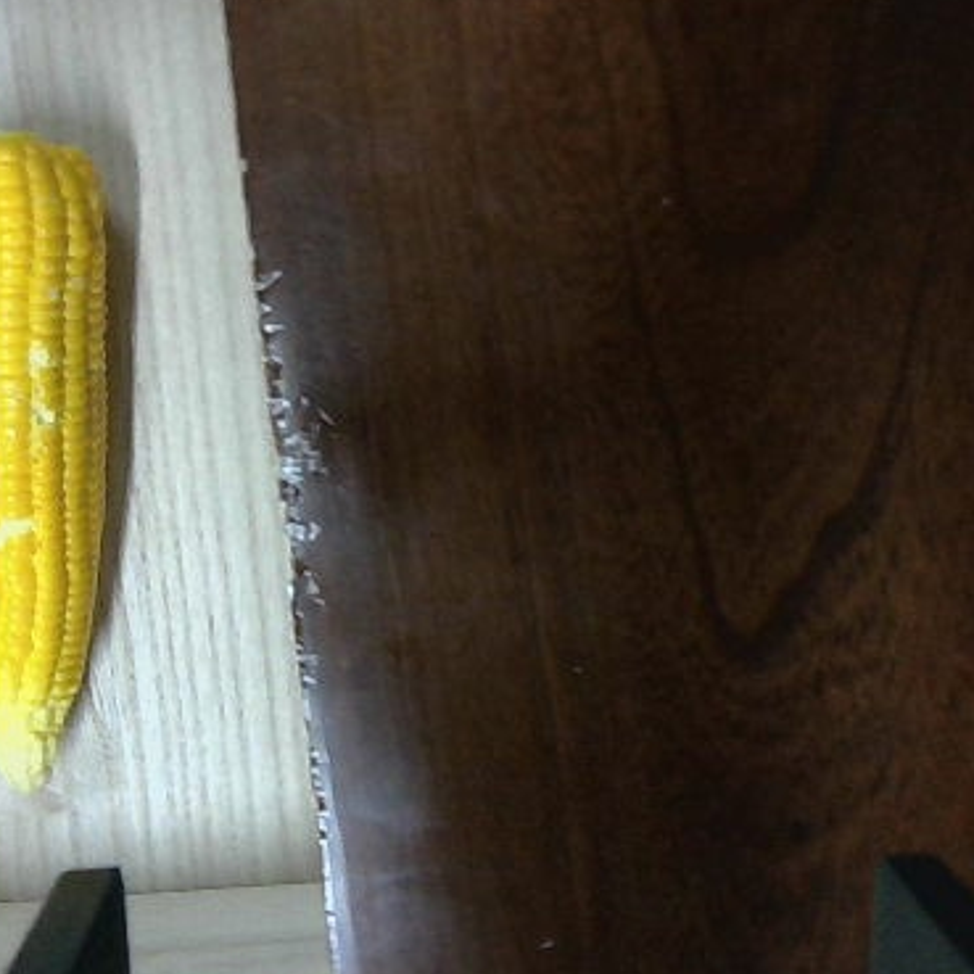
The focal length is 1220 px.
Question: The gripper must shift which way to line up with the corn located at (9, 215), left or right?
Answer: That's left.

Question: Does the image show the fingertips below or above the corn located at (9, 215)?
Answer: The fingertips appear below the corn located at (9, 215) in the image.

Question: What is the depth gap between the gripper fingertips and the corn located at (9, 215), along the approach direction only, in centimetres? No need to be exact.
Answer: Approximately 15 centimeters.

